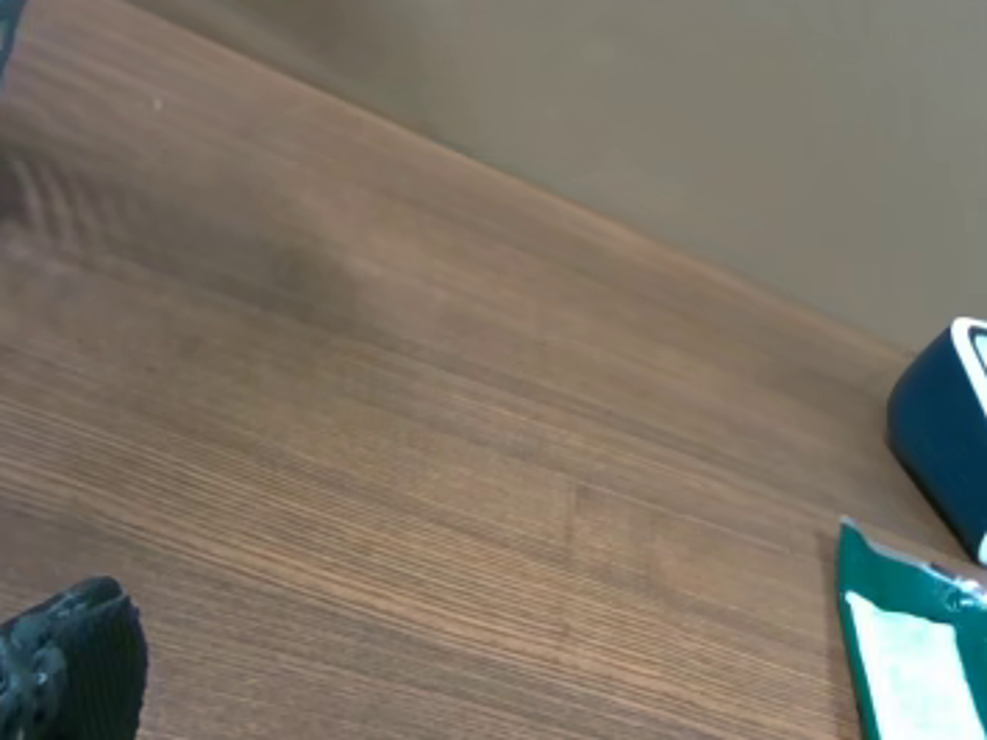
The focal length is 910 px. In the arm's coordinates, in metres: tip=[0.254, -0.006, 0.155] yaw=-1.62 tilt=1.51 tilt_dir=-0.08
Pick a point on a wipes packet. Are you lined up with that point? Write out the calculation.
Wipes packet: at (974, 710)
Going straight down, the gripper lands: below the picture
Gap right in the picture ≈ 0.240 m
Gap up in the picture ≈ 0.167 m
Picture right, in the arm's axes = (cos(yaw), sin(yaw)) = (cos(-1.62), sin(-1.62)) = (-0.049, -0.999)
Picture up, in the arm's axes = (-sin(yaw), cos(yaw)) = (0.999, -0.049)
Move = gap right * picture right + gap up * picture up = 0.240 * (-0.049, -0.999) + 0.167 * (0.999, -0.049) = (0.155, -0.248) m
New position = tip + move = (0.254, -0.006) + (0.155, -0.248) = (0.409, -0.254) m
Length of the move = sqrt(0.155^2 + (-0.248)^2) = 0.292 m
Lined up (within 0.02 m)? 0.292 >= 0.02, so no
